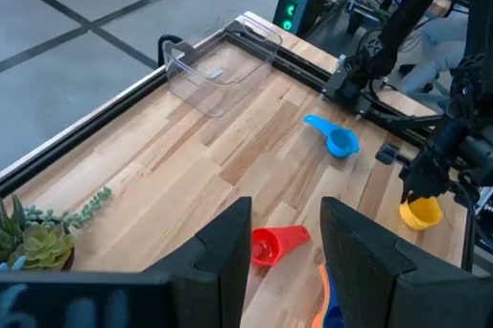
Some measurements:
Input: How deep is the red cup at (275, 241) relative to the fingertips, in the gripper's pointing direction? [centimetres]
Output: 34.0 cm from the fingertips.
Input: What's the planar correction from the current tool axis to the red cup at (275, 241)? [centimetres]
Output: Move 1.1 cm to the right and 25.0 cm down.
